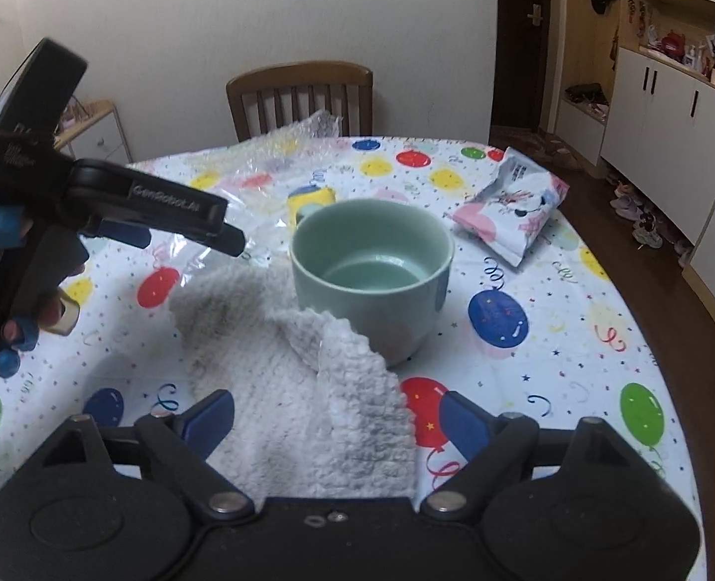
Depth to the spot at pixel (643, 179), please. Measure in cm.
It's 154.9 cm away.
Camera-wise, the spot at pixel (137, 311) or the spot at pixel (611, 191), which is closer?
That would be the spot at pixel (137, 311).
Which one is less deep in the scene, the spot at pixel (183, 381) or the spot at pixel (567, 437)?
Looks like the spot at pixel (567, 437).
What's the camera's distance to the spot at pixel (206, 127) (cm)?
I'd estimate 105.5 cm.
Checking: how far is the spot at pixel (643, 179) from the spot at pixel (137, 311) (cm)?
Around 229.2 cm, point to point.
